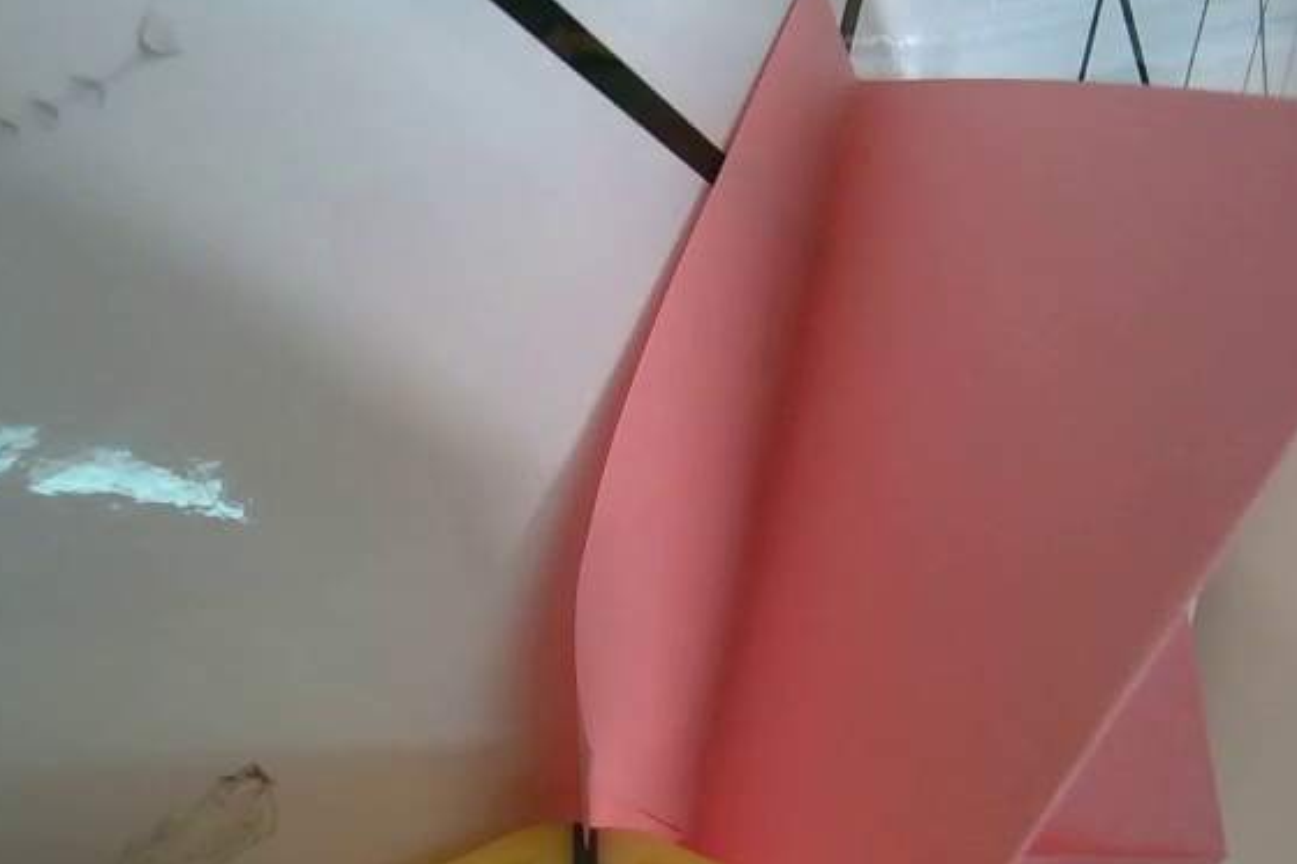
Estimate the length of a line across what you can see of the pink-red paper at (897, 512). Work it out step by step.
Actual size: about 6.0 cm
Edges: (614, 442), (1196, 586)
Size in pixels = sqrt((1196 - 614)^2 + (586 - 442)^2) = 600 px
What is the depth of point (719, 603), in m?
0.11
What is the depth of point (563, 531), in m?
0.09
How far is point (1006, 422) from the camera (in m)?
0.10
